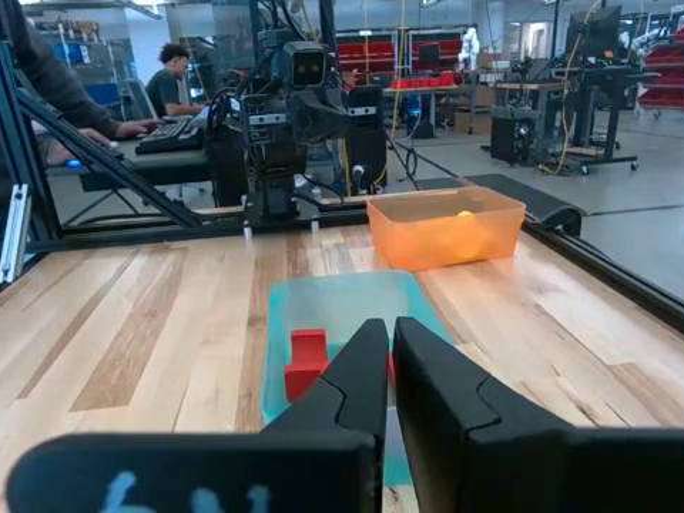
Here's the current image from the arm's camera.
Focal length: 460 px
Question: Which one is less deep in the scene, pixel 489,40 or pixel 513,480?
Answer: Pixel 513,480.

Question: What is the depth value of pixel 204,342? Roughly is fine.
Answer: 45 cm.

Question: distance from pixel 489,40 to pixel 537,227? Roughly is fine.
Answer: 385 cm.

Question: From this vantage point, how far off is pixel 170,143? Roughly is fine.
Answer: 125 cm.

Question: Need the farther of pixel 537,227 and pixel 613,52 from the camera.
Answer: Pixel 613,52.

Question: In this picture, how far from the camera is pixel 294,27? Roughly is fine.
Answer: 61 cm.

Question: Measure the straight-line distance from pixel 613,52 to pixel 513,480. Roughly is fine.
Answer: 498 cm.

